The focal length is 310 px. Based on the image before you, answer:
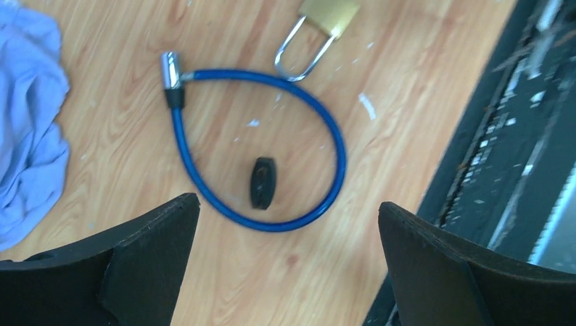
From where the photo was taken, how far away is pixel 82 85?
0.37 metres

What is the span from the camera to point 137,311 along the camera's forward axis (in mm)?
93

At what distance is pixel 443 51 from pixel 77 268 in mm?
415

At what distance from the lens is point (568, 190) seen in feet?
1.26

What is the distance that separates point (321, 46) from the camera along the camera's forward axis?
0.37m

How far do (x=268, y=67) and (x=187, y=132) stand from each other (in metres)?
0.12

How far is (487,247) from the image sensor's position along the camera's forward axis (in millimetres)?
385

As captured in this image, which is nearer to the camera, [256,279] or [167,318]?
[167,318]

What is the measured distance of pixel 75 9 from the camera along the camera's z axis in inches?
14.30

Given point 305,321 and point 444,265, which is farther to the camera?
point 305,321

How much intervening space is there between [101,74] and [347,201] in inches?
13.02

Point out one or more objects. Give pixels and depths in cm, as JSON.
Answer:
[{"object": "brass padlock", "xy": [328, 11], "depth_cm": 35.3}, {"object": "small black padlock", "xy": [262, 182], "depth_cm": 31.9}]

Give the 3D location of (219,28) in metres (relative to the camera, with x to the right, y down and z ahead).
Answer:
(-0.080, -0.158, 0.368)

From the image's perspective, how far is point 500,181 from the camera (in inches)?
15.07

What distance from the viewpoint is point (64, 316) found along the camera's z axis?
6.4 cm

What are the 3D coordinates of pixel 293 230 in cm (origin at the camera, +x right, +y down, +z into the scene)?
(0.7, 8.0, 37.5)

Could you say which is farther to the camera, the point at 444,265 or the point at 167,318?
the point at 167,318

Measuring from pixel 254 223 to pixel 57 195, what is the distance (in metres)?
0.23
